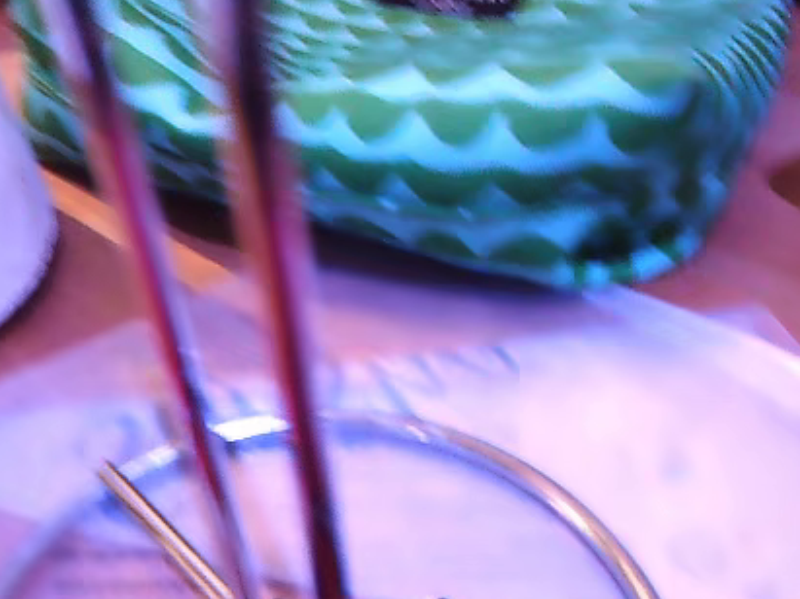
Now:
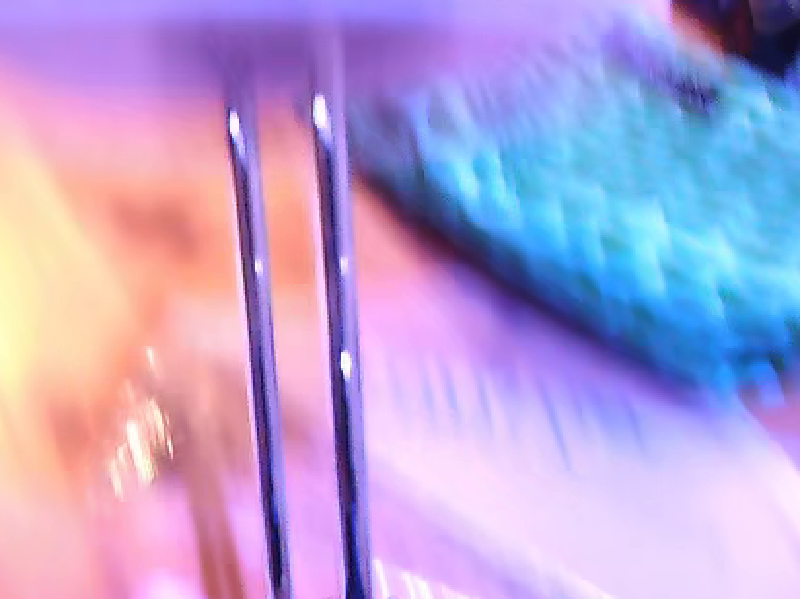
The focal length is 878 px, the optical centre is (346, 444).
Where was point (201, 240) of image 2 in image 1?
out of view
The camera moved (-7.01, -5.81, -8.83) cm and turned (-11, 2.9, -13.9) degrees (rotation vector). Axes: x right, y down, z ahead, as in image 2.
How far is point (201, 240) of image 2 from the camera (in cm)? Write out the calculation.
In image 1: out of view, so can't triangulate
Estimated depth ≈ 32.4 cm
